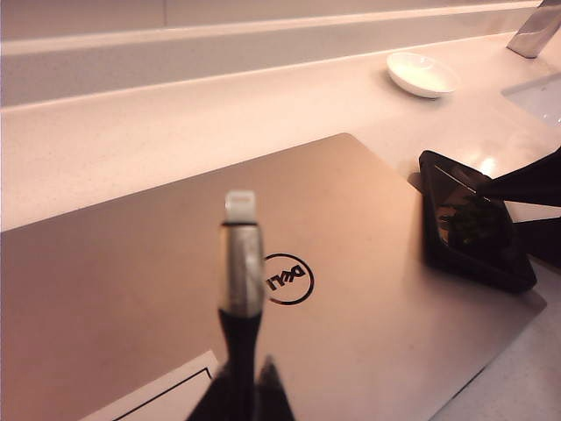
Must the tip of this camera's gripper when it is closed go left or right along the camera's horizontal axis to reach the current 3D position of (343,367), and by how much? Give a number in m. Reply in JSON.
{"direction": "right", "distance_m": 0.041}

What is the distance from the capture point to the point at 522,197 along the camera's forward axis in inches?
12.63

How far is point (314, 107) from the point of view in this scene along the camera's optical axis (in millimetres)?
460

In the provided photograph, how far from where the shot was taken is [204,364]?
214mm

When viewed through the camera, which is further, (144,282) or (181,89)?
(181,89)

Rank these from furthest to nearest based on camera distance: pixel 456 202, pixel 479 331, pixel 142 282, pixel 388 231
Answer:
pixel 456 202
pixel 388 231
pixel 479 331
pixel 142 282

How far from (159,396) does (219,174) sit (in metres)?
0.173

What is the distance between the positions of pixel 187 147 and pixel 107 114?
3.36 inches

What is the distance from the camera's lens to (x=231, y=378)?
87 mm

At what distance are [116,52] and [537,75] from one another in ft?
2.155

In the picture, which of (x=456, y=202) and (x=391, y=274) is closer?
(x=391, y=274)

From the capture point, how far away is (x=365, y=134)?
442 millimetres

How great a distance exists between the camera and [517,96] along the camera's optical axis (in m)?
0.593

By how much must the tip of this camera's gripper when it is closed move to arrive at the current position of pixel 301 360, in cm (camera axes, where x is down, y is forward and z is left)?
(4.7, 13.1, -1.7)

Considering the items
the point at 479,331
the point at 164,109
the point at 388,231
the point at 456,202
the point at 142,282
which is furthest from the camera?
the point at 164,109

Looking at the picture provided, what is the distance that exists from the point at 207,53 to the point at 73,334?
0.329 m

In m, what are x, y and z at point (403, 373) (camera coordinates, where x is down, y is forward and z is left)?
(0.094, 0.233, -0.067)

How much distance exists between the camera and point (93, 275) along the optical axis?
0.237 metres

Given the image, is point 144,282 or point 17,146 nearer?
point 144,282

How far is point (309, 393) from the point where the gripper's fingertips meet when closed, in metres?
0.135

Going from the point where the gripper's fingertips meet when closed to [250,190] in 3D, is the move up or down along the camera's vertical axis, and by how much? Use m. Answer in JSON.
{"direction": "up", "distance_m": 0.054}

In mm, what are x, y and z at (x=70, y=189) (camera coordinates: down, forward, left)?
(-17, 307, 167)

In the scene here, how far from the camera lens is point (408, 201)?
1.124 feet

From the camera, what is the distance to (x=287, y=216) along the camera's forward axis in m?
0.302

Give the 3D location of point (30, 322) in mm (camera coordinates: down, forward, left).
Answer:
(59, 212, 137)

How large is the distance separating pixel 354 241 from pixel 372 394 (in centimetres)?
11.0

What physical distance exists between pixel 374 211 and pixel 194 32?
0.884 feet
